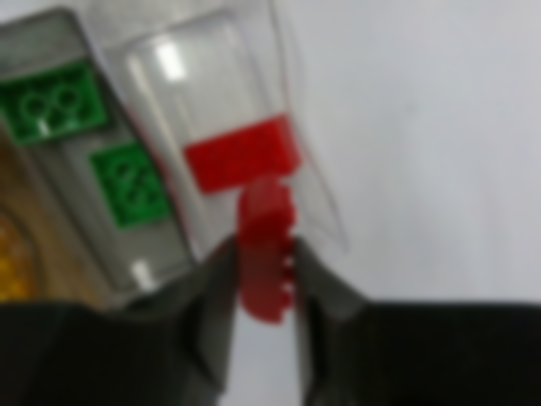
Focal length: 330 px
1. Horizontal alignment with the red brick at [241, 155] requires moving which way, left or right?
left
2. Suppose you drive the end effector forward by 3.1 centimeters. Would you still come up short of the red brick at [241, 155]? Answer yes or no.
Yes
